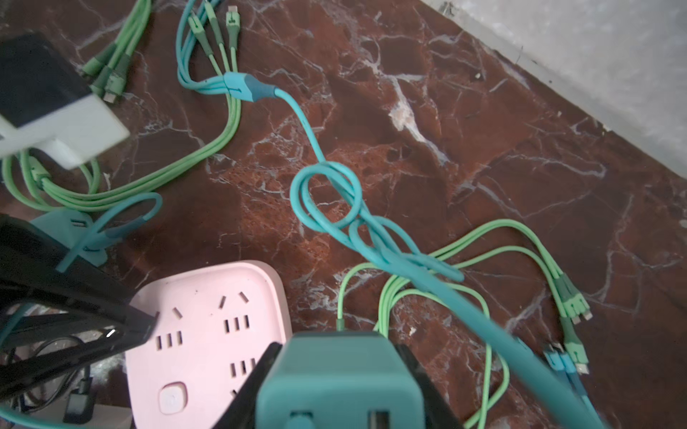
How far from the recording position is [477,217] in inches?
8.00

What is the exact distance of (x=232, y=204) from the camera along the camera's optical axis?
192 mm

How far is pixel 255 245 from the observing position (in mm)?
190

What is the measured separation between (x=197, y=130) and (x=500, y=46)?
0.279m

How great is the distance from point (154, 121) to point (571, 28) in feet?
1.201

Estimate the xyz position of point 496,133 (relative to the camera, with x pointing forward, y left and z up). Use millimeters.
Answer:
(213, -142, 68)

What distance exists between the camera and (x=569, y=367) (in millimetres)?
184

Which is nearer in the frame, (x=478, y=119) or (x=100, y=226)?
(x=100, y=226)

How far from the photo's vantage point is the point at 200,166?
0.195 m

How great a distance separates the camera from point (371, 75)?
213 mm

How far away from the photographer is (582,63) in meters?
0.228

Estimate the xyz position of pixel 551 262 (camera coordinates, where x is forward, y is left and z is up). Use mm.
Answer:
(193, -174, -35)

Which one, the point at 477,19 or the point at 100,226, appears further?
the point at 477,19

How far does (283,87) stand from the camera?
0.207 m

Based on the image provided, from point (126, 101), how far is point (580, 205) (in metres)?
0.393

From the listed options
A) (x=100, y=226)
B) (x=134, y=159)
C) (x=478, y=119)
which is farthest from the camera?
(x=478, y=119)

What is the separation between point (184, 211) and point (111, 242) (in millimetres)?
49
